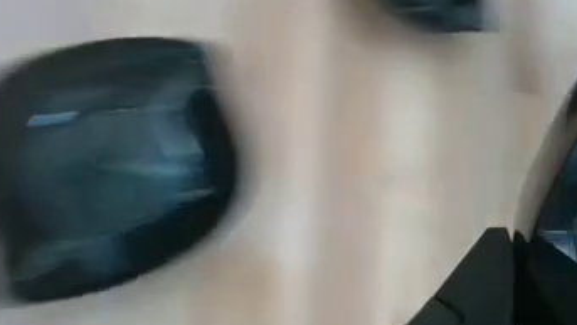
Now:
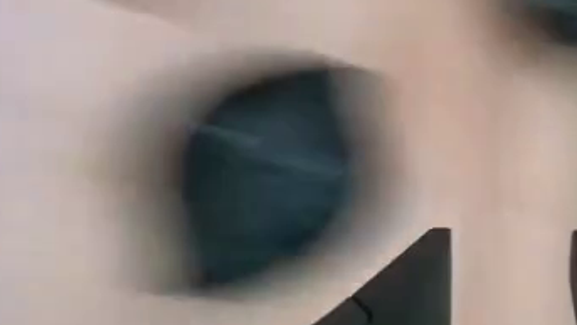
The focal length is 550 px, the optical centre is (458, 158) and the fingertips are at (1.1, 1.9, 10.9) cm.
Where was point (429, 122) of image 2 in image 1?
[290, 100]
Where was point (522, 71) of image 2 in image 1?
[374, 51]
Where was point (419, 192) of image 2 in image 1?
[288, 170]
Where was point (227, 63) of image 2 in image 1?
[75, 41]
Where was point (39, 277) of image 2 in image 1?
out of view
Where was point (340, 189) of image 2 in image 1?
[209, 168]
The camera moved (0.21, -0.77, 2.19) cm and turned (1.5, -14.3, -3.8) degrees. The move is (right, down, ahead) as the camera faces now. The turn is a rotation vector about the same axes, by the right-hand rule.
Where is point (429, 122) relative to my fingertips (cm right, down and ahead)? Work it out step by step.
Match in image 1: (290, 100)
Lens distortion: small, but the parallax is too slight for a reliable depth
Depth ≈ 27.0 cm
Right of the camera = (x - centre x) × depth / focal length = (429 - 458) × 27.0 / 550 = -1.4 cm
Down from the camera = (y - centre y) × depth / focal length = (122 - 158) × 27.0 / 550 = -1.8 cm
From the fingertips = (right, down, depth) - fingertips = (-1.4, -1.8, 27.0) - (1.1, 1.9, 10.9) = (-2.5, -3.7, 16.1) cm
Between the fingers? no
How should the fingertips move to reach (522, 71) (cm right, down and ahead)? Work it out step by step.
Match in image 1: (374, 51)
Lens distortion: small
With the camera's turn undone = (374, 51) rotated by (-1.5, 14.3, 3.8) degrees = (519, 66)
Shift in y = 66 - 71 = -5 px, too small to triangulate
Depth ≈ 30.0 cm
Right of the camera = (x - centre x) × depth / focal length = (522 - 458) × 30.0 / 550 = 3.5 cm
Down from the camera = (y - centre y) × depth / focal length = (71 - 158) × 30.0 / 550 = -4.7 cm
From the fingertips = (right, down, depth) - fingertips = (3.5, -4.7, 30.0) - (1.1, 1.9, 10.9) = (2.4, -6.6, 19.1) cm
Between the fingers? no
